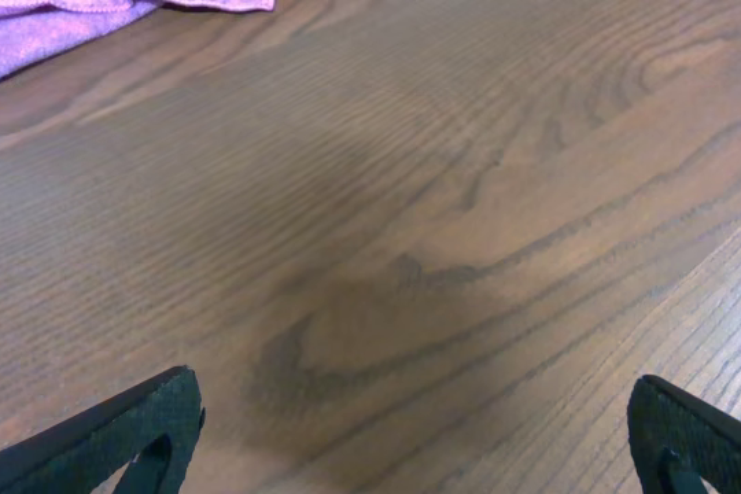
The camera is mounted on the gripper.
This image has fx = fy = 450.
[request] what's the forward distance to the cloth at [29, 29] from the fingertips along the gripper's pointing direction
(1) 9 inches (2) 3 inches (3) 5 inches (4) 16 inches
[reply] (1) 9 inches
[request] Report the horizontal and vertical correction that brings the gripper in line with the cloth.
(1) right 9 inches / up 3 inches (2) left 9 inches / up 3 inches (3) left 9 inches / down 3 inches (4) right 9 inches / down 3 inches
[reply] (2) left 9 inches / up 3 inches
